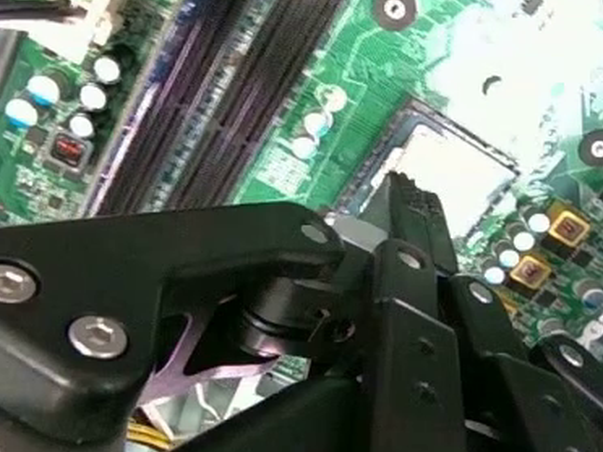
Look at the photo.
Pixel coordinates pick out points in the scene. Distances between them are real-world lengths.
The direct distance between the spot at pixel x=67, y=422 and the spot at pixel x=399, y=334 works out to 0.044 m.
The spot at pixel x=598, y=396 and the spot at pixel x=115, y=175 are 0.140 m apart.
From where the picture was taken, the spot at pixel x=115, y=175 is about 0.189 m away.
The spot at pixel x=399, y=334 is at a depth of 0.090 m.
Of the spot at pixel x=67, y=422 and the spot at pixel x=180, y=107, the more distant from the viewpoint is the spot at pixel x=180, y=107.
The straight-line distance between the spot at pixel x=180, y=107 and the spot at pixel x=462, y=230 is 0.091 m.
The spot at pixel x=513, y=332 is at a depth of 0.118 m.
